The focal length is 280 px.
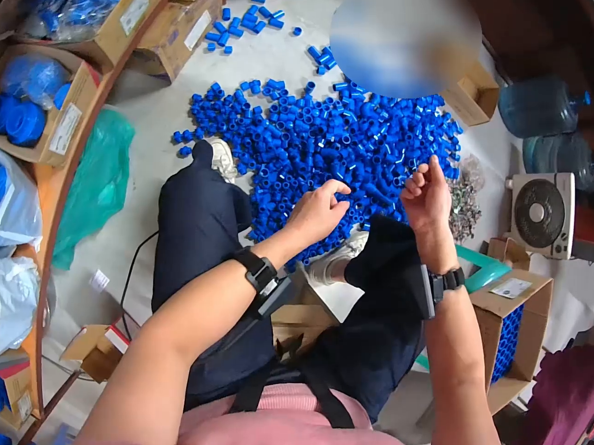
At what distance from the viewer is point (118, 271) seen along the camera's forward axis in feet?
2.494

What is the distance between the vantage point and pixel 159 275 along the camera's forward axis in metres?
0.337

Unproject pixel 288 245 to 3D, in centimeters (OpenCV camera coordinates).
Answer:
(-1.1, 3.0, 36.2)

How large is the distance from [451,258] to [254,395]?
31.5 cm

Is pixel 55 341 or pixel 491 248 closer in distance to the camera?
pixel 55 341

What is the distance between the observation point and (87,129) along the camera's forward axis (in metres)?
0.433

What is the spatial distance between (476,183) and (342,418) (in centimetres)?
105.3

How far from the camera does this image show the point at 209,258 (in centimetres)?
34.2

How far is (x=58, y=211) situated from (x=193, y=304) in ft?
1.358

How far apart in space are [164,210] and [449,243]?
0.389m

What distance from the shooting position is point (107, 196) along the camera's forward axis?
70.8 cm

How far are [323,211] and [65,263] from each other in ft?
2.470

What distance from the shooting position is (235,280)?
314mm

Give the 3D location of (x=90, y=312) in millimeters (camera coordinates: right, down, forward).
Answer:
(-679, 292, 718)

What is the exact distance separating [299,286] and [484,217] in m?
0.847

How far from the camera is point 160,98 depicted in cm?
73.8

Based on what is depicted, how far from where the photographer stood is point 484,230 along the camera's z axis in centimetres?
104.0

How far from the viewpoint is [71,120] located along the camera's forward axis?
1.232ft

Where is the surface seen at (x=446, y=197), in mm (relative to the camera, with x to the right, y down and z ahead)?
(216, -37, 366)
